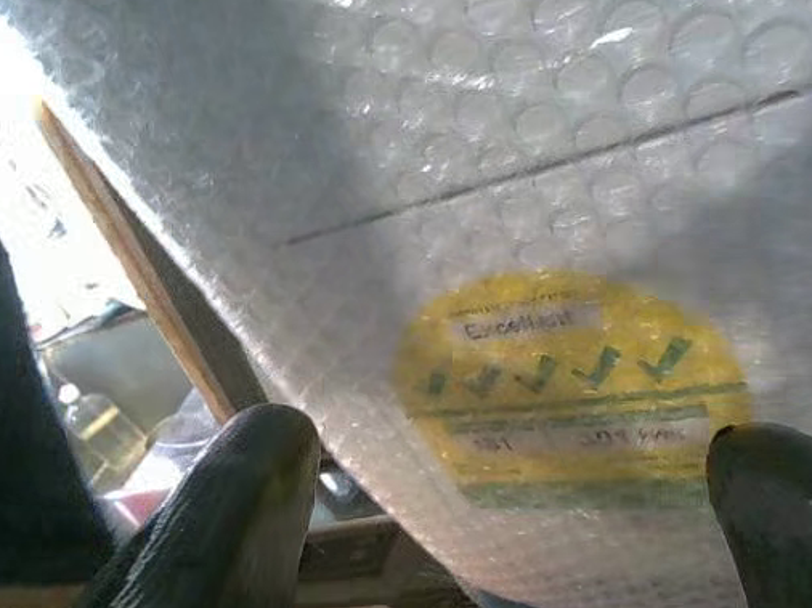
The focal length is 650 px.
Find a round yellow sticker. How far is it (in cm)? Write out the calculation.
Position in the image: (573, 393)
Endpoints: (397, 392), (745, 381)
Apparent span = √((745 - 397)² + (392 - 381)²) = 348 px
Real span ≈ 8.0 cm
Depth = focal length · real span / apparent span = 650 · 8.0 / 348 = 14.9 cm
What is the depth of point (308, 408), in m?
0.183
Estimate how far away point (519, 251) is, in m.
0.123
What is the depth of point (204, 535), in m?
0.065
